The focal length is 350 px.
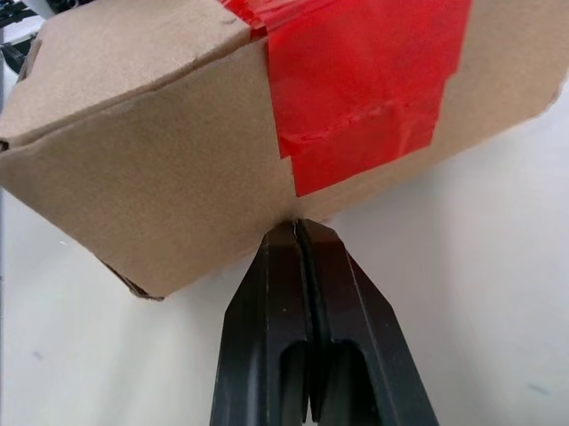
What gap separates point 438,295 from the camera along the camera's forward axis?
9.4cm

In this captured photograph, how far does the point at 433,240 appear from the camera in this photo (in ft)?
0.34

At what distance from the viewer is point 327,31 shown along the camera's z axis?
0.06 meters

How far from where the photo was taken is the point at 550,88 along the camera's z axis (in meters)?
0.09

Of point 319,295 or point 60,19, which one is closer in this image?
point 319,295

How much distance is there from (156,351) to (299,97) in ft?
0.28

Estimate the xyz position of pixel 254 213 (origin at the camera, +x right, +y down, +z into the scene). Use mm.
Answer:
(-6, 1, 86)

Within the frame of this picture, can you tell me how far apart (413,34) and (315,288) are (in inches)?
2.01

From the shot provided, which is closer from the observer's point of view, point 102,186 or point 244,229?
point 102,186

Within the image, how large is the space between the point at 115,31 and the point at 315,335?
0.268 feet

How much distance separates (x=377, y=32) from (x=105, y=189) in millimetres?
57

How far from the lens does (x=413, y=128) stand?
0.08 meters

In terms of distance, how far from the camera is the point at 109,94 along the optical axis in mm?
57

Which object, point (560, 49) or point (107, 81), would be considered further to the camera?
point (560, 49)

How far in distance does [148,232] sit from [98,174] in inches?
0.72

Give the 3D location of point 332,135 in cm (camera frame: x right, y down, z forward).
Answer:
(1.2, -1.7, 7.7)

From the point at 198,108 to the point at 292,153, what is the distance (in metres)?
0.02

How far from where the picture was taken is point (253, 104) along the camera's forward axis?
65 millimetres

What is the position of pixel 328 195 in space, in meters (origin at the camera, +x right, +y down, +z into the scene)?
(0.013, -0.004, 0.092)

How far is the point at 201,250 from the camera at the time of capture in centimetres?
8.8

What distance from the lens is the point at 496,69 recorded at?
0.262 feet
